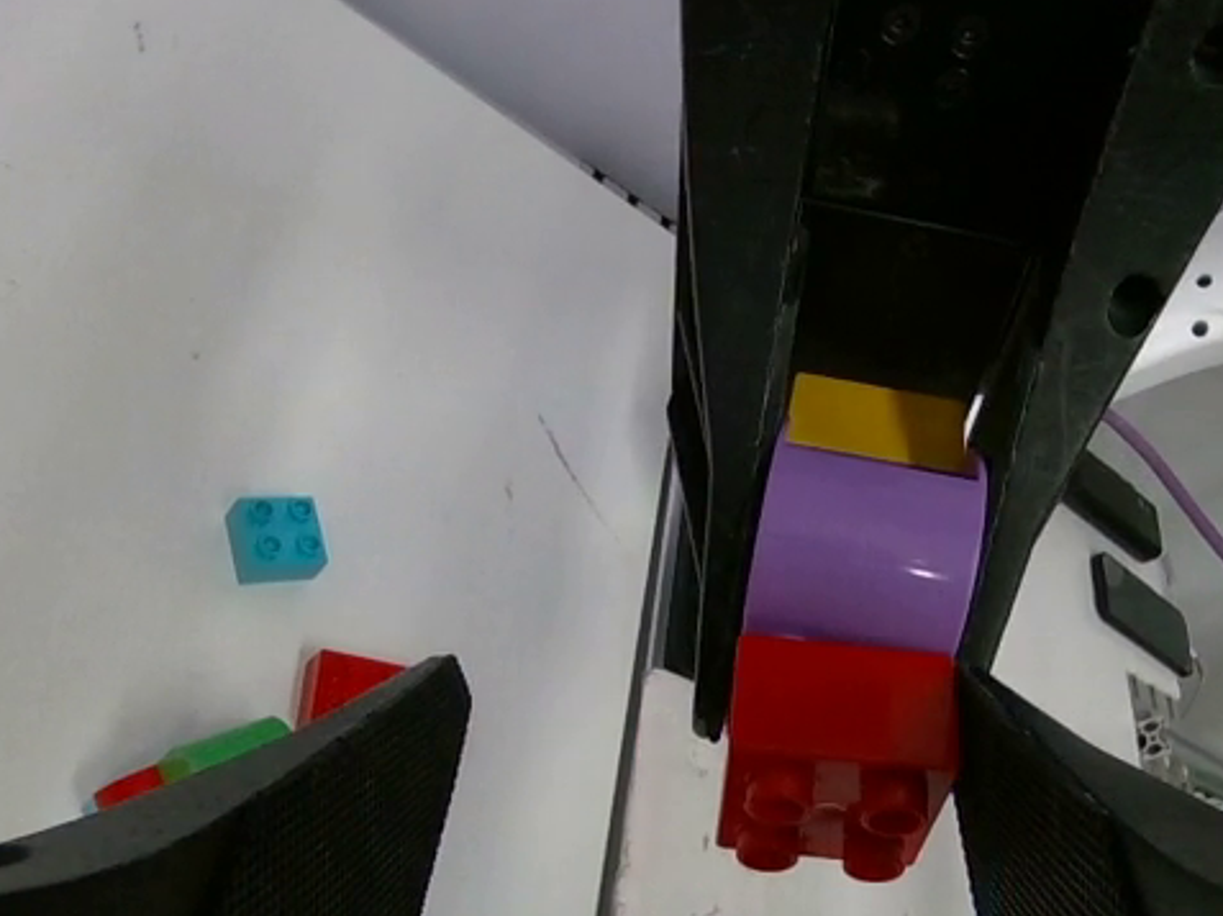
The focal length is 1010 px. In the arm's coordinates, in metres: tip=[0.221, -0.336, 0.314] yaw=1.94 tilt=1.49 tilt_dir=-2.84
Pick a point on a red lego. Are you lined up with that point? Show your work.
Red lego: at (842, 753)
Spot straight below the gripper: (700, 679)
Offset right in the image ≈ 0.011 m
Offset up in the image ≈ -0.014 m
Image right, in the arm's axes = (cos(yaw), sin(yaw)) = (cos(1.94), sin(1.94)) = (-0.361, 0.933)
Image up, in the arm's axes = (-sin(yaw), cos(yaw)) = (-0.933, -0.361)
Move = offset right * image right + offset up * image up = 0.011 * (-0.361, 0.933) + (-0.014) * (-0.933, -0.361) = (0.009, 0.015) m
Goal = tip + move = (0.221, -0.336) + (0.009, 0.015) = (0.230, -0.321) m
Length of the move = sqrt(0.009^2 + 0.015^2) = 0.017 m
Lined up (within 0.02 m)? 0.017 < 0.02, so yes
